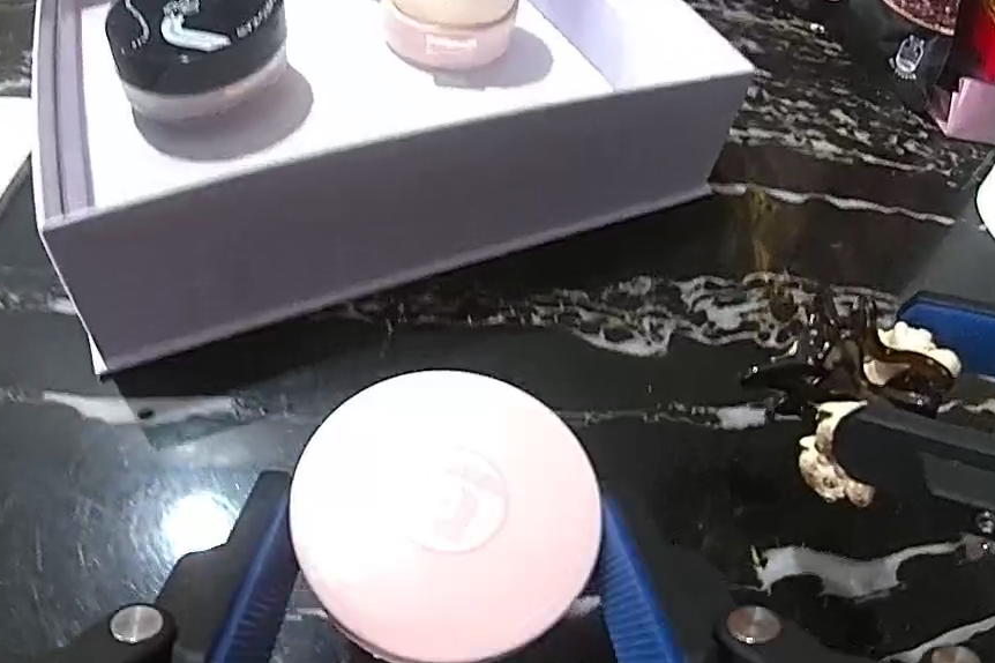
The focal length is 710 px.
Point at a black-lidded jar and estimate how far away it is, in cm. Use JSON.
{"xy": [196, 19], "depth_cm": 22.3}
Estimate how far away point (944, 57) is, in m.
0.296
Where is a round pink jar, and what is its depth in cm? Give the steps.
Location: (444, 513)
Edges: (290, 519), (601, 519)
Size in the image = 601 - 290 = 311 px
Actual size ~ 4.9 cm
Depth = focal length * actual size / size in the image = 710 * 4.9 / 311 = 11.2 cm
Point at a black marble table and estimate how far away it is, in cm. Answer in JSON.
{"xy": [9, 481], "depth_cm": 16.5}
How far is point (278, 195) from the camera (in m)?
0.169
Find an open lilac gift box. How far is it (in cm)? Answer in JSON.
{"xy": [425, 203], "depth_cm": 19.5}
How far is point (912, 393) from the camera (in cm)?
13.3
